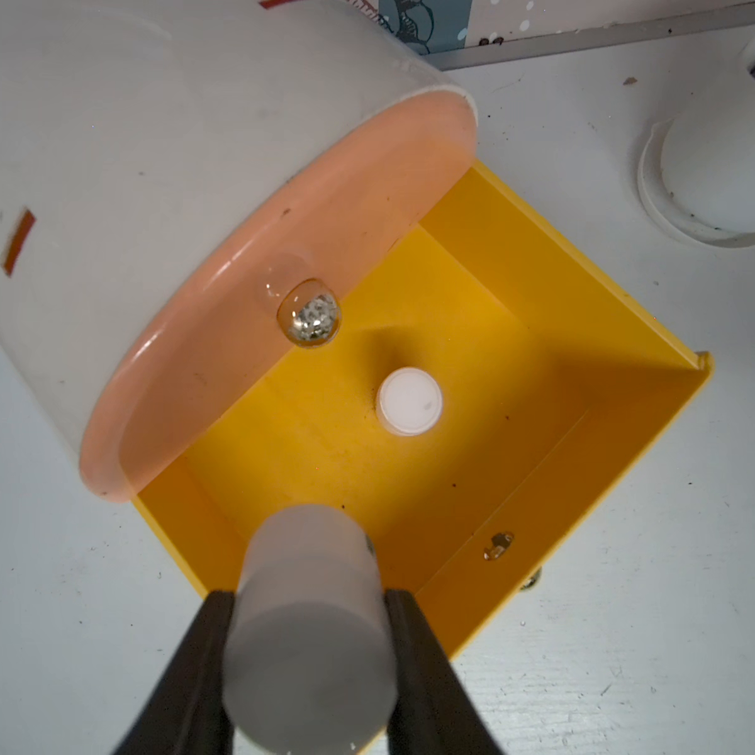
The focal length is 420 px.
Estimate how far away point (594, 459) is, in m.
0.197
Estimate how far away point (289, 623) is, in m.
0.071
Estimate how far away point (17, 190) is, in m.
0.128
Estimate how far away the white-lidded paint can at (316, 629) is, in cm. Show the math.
Actual size ≈ 2.8 cm
Edges: (229, 629), (391, 629)
Apparent size = 391 - 229 = 162 px
Distance from the camera = focal length × actual size / apparent size = 420 × 2.8 / 162 = 7.3 cm
